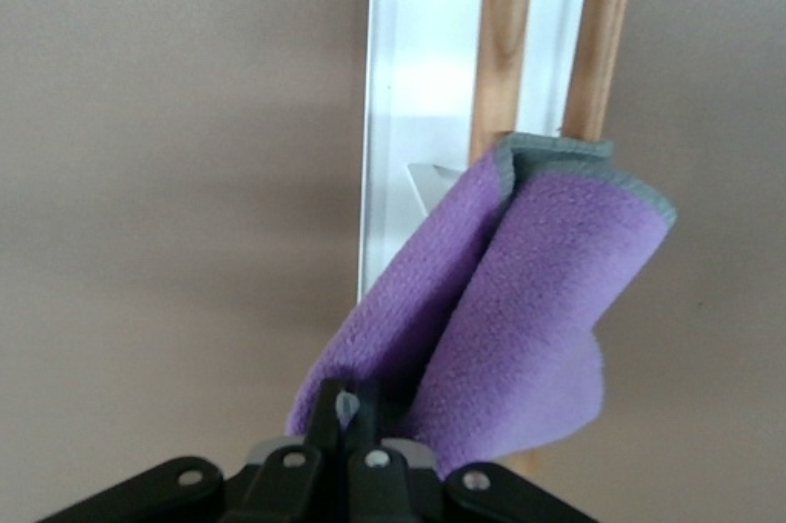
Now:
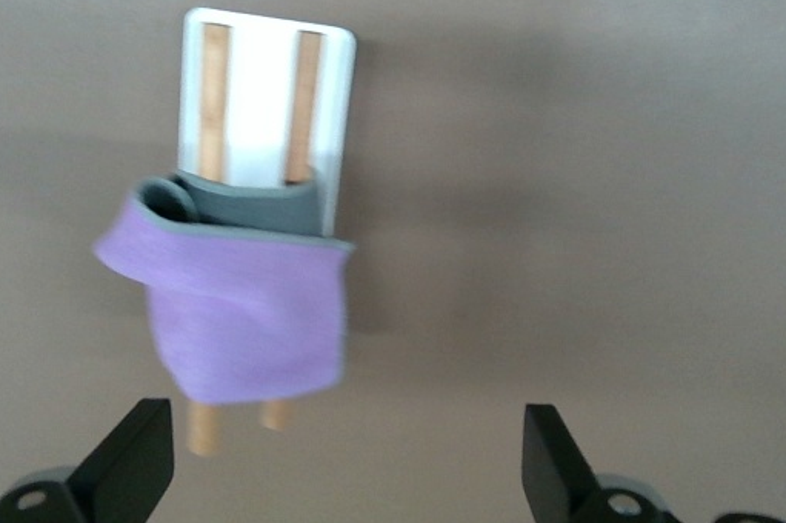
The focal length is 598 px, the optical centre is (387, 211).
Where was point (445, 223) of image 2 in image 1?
[689, 190]
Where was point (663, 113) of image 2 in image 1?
out of view
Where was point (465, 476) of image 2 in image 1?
[693, 492]
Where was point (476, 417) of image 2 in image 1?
[711, 424]
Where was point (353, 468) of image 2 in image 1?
[560, 491]
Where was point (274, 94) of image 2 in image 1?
hidden
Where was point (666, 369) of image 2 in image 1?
out of view
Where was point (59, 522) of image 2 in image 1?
on the gripper
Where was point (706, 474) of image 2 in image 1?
out of view
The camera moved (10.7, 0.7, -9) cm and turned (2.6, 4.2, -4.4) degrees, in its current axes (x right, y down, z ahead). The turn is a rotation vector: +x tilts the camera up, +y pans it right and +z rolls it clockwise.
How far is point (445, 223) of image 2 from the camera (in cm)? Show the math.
Same point in image 1: (689, 190)
Lens distortion: small
With the camera's turn undone = (689, 190) rotated by (-2.6, -4.2, 4.4) degrees = (636, 238)
Parallax in x = 636 - 445 = 191 px
Pixels from centre = 636 - 387 = 249 px
Depth = (focal length * move right - pixels from centre * move ahead) / parallax = (598 * 10.7 - 249 * (-9)) / 191 = (6398.6 - (-2241)) / 191 = 8639.6 / 191 = 45.2 cm
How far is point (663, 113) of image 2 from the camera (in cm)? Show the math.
Same point in image 1: out of view, so can't triangulate
Depth ≈ 43.6 cm
